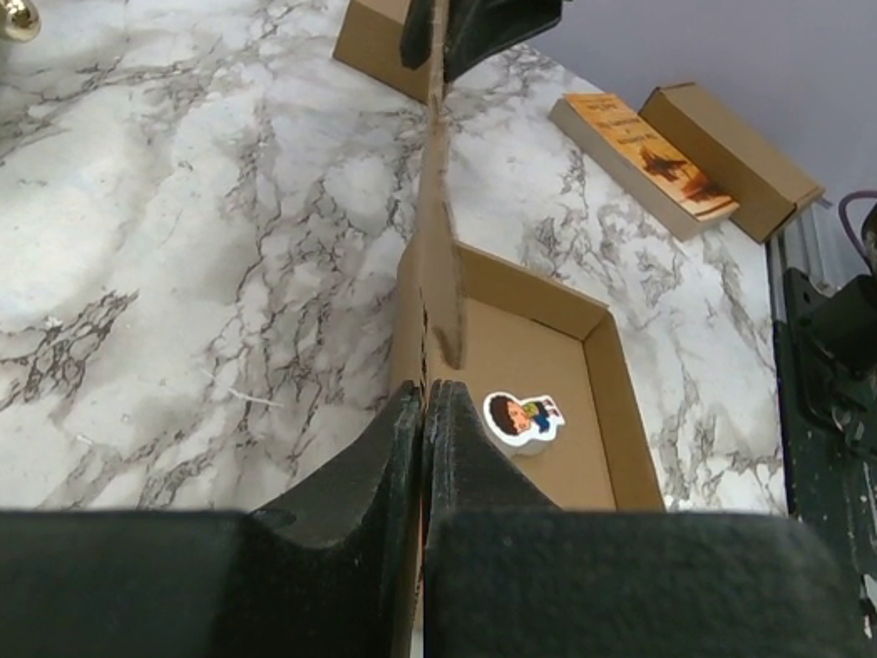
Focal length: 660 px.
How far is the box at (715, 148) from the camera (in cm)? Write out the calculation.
Actual span ≈ 18.3 cm
Edge pixels: (652, 93), (792, 217)
Span in the image = √((792 - 652)² + (217 - 93)²) = 187 px
Distance from the camera = focal length × actual span / span in the image = 660 × 18.3 / 187 = 64.6 cm
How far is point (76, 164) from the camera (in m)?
0.342
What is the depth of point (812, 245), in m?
0.686
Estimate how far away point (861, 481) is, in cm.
45.1
